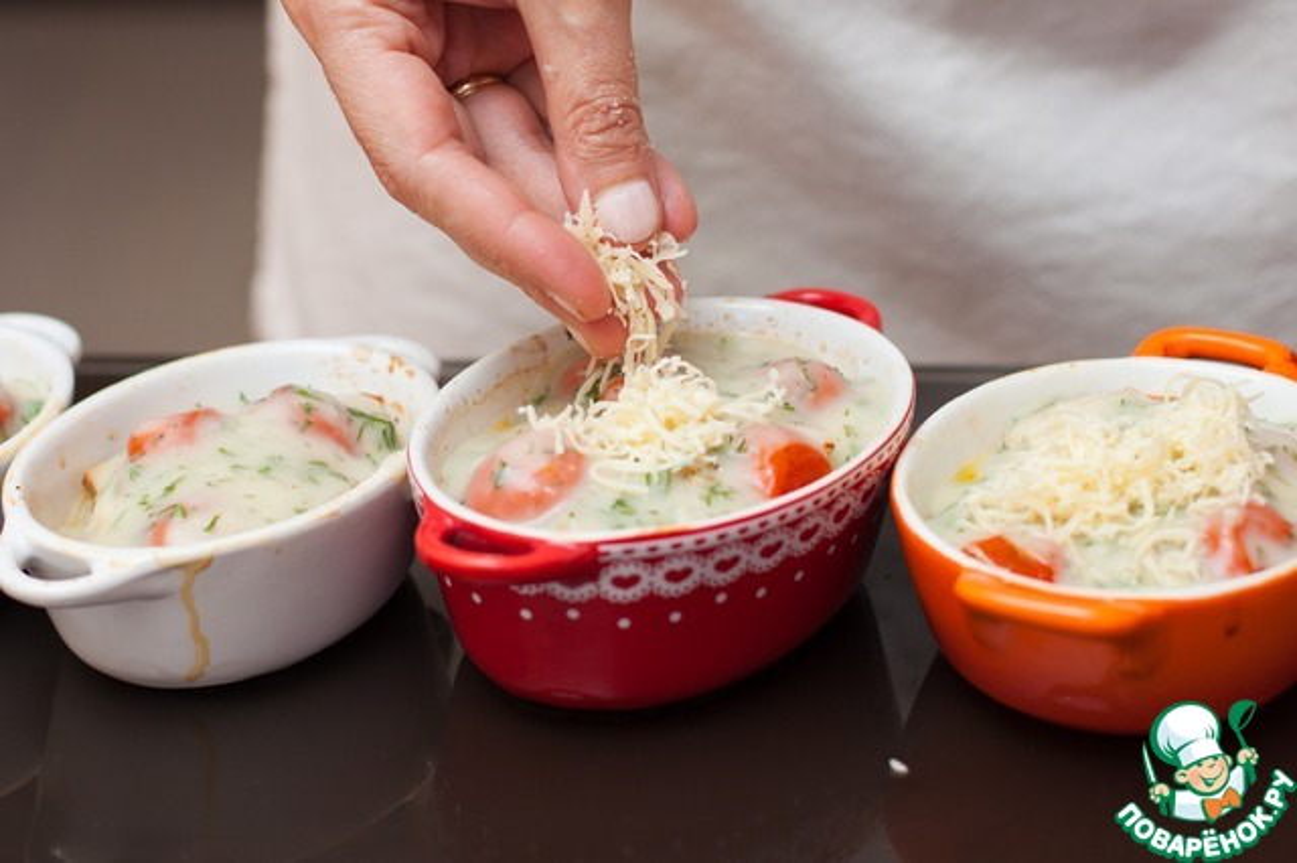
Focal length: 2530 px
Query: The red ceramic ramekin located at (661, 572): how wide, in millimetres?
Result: 125 mm.
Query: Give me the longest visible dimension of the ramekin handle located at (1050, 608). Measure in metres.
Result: 0.046 m.
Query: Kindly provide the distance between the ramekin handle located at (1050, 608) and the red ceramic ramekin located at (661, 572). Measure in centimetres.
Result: 9.6 cm.
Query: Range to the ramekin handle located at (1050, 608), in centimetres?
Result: 58.7 cm.
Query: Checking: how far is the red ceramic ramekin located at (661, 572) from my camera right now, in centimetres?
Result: 62.0 cm.
